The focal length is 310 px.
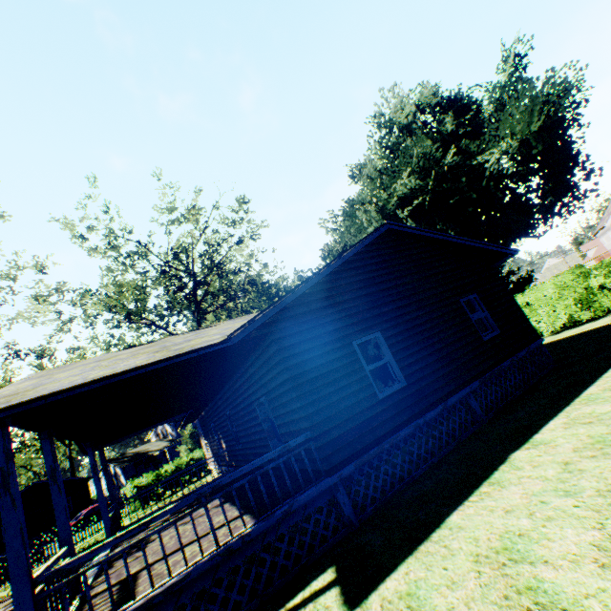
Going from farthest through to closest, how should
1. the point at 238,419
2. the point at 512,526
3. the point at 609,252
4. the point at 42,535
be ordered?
the point at 609,252 → the point at 42,535 → the point at 238,419 → the point at 512,526

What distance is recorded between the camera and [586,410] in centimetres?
679

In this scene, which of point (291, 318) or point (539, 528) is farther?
point (291, 318)

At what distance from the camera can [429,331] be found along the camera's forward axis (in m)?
9.46

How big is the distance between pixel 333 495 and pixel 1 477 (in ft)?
18.6

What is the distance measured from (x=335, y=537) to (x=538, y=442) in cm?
461

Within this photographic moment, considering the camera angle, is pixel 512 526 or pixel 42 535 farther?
pixel 42 535

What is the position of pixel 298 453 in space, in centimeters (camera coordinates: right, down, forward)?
(-18, 371, 764)

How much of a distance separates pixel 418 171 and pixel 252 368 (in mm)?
26617

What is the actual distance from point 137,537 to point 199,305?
69.4 feet

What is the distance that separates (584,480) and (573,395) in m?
4.31

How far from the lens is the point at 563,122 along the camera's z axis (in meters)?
23.2

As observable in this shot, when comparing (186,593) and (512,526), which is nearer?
(512,526)

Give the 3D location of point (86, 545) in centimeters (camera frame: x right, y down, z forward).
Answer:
(-1397, 1531, 1948)

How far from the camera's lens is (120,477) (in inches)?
1934

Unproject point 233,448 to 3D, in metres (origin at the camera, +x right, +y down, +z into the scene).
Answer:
(-3.33, 6.59, 14.11)

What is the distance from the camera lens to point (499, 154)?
83.9 feet

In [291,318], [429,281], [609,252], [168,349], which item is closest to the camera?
[168,349]

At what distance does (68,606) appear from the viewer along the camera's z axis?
439 cm

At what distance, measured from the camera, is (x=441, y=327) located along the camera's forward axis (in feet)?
32.0

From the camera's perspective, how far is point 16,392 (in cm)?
576

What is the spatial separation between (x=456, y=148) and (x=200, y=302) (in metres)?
30.6

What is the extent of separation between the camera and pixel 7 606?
13.3 m
